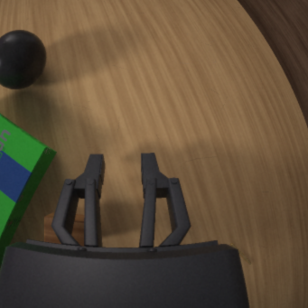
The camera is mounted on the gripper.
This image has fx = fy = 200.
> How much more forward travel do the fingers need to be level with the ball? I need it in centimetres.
3.8
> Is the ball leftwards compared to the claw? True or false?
true
